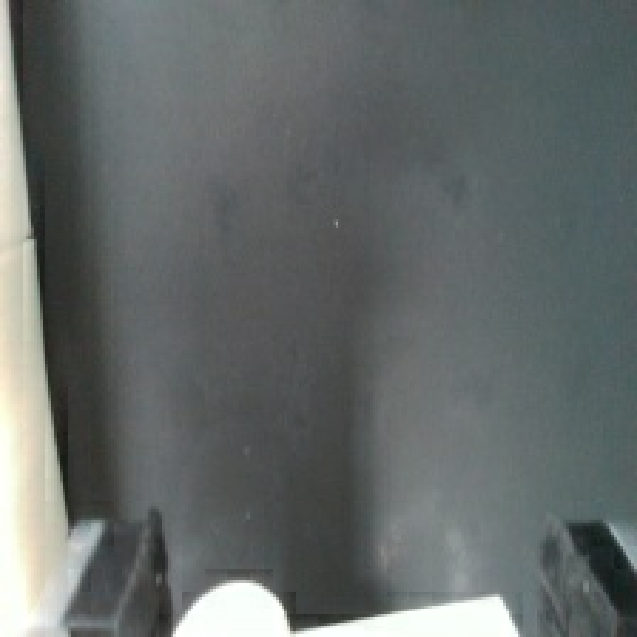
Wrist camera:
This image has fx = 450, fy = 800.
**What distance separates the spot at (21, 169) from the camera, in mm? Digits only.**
117

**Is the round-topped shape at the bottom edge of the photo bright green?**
No, the round-topped shape is bright white.

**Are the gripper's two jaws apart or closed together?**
The two jaws are apart, one at each bottom corner.

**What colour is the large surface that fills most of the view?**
Dark grey

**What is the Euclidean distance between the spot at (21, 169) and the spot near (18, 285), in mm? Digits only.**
17

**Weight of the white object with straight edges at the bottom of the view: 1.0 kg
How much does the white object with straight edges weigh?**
1.0 kg

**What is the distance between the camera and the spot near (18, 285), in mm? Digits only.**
115

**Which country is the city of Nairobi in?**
Kenya

